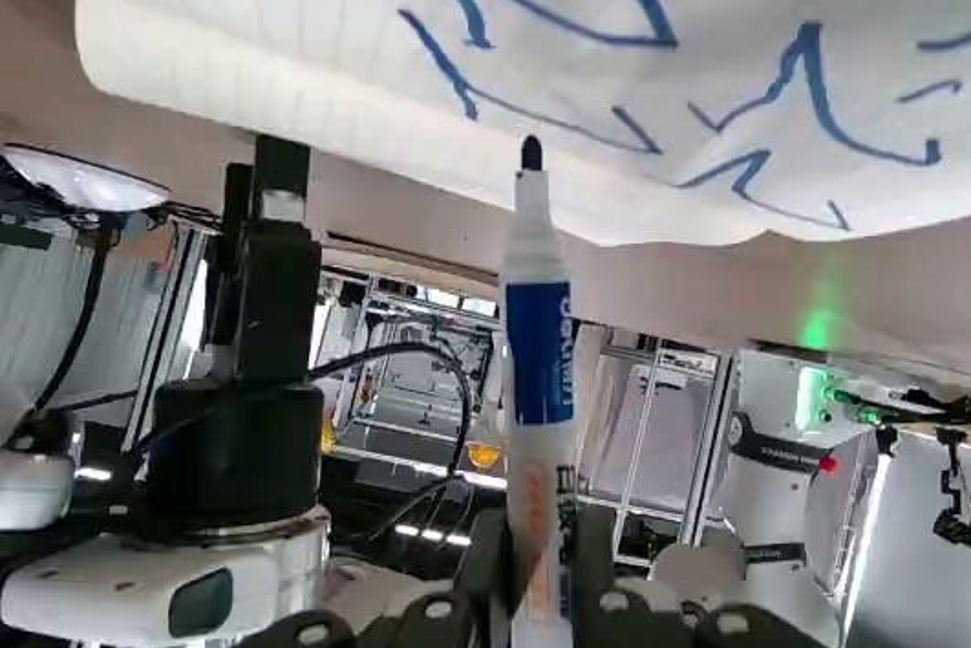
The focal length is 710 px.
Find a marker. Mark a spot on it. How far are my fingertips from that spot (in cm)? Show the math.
Where the fingertips would meet: at (548, 539), depth ≈ 15.6 cm
Marker: at (534, 277), depth ≈ 13.2 cm
Forward = object depth - fingertip depth = 13.2 - 15.6 = -2.4 cm
Right of the fingertips ≈ -0.1 cm
Down from the fingertips ≈ -5.7 cm
Distance = sqrt(forward^2 + right^2 + down^2) = sqrt((-2.4)^2 + (-0.1)^2 + (-5.7)^2) = 6.2 cm
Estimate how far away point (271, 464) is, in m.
0.32
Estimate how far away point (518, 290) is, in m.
0.13
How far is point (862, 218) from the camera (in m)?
0.20
